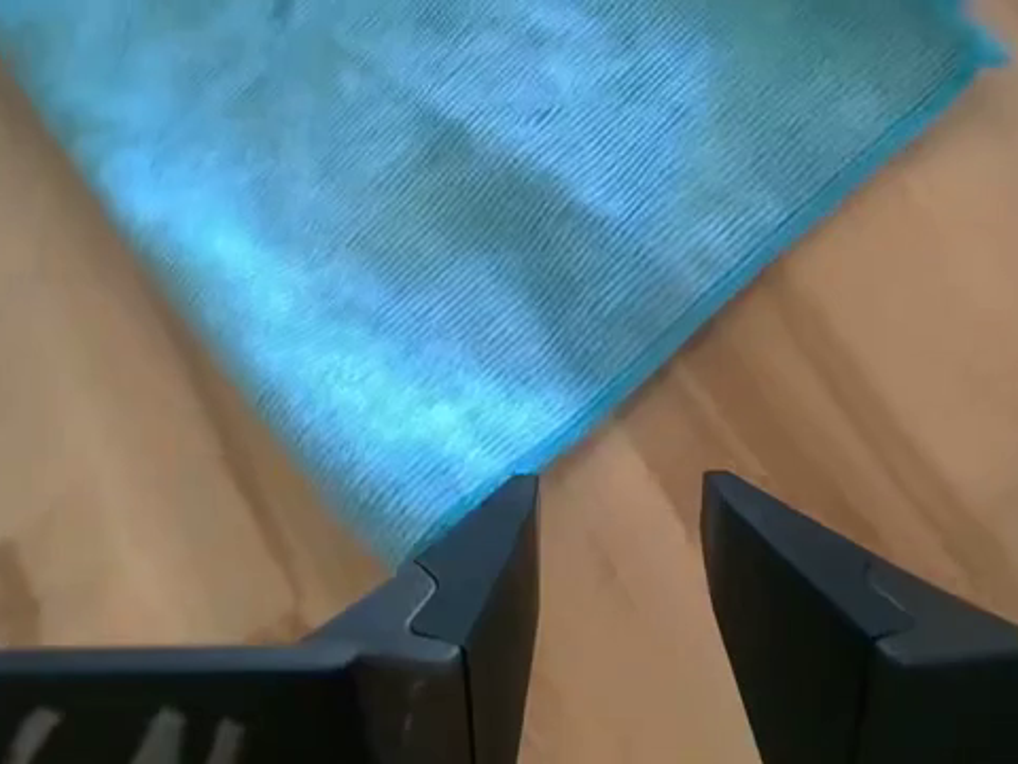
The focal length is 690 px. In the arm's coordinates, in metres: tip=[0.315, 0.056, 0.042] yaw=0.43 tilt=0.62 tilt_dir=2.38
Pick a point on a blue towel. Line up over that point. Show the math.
Blue towel: at (448, 198)
Spot straight below the gripper: (663, 511)
Gap right in the picture ≈ -0.053 m
Gap up in the picture ≈ 0.081 m
Picture right, in the arm's axes = (cos(yaw), sin(yaw)) = (cos(0.43), sin(0.43)) = (0.909, 0.417)
Picture up, in the arm's axes = (-sin(yaw), cos(yaw)) = (-0.417, 0.909)
Move = gap right · picture right + gap up · picture up = -0.053 · (0.909, 0.417) + 0.081 · (-0.417, 0.909) = (-0.082, 0.052) m
New position = tip + move = (0.315, 0.056) + (-0.082, 0.052) = (0.233, 0.108) m
Distance to move = √((-0.082)² + 0.052²) = 0.097 m
Lined up to begin with (within 0.02 m)? 0.097 ≥ 0.02, so no
